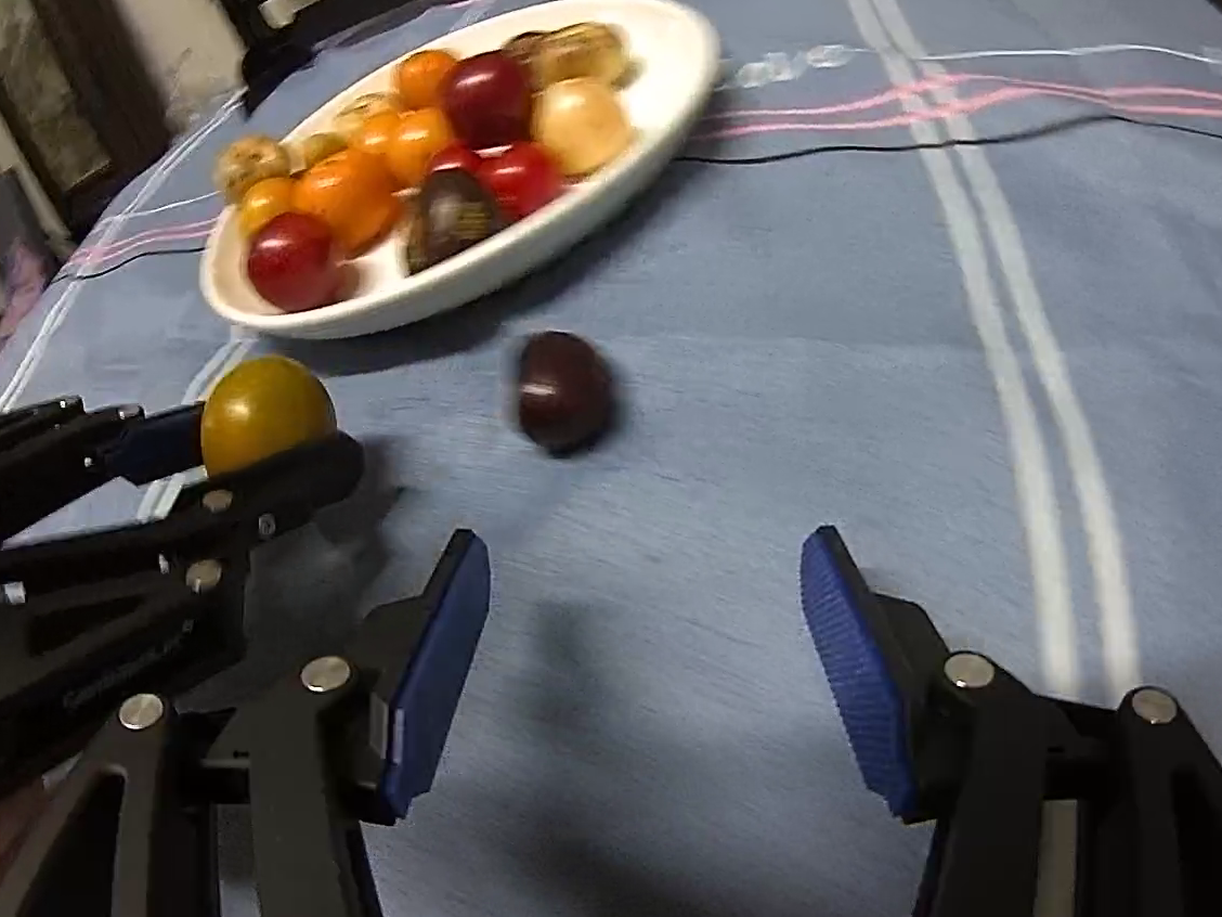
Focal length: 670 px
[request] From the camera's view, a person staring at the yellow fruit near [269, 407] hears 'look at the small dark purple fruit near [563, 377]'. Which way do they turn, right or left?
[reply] right
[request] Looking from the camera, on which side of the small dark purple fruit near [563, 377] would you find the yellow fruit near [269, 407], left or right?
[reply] left
